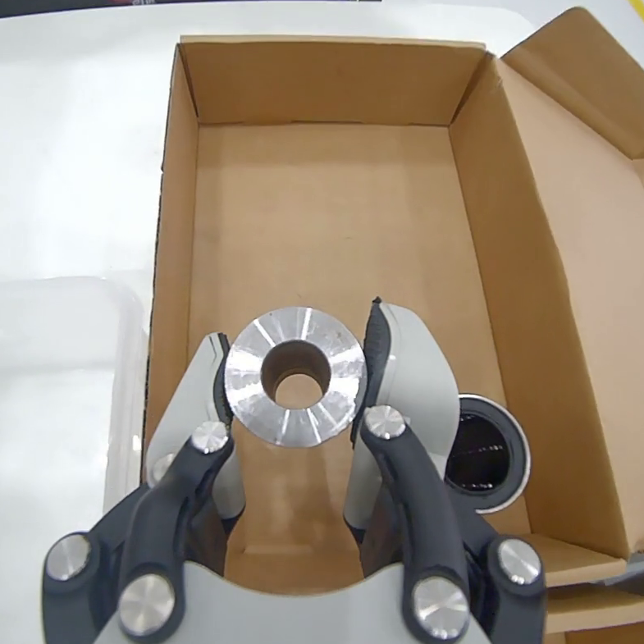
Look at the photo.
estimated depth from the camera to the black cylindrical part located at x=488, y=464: 179 mm.
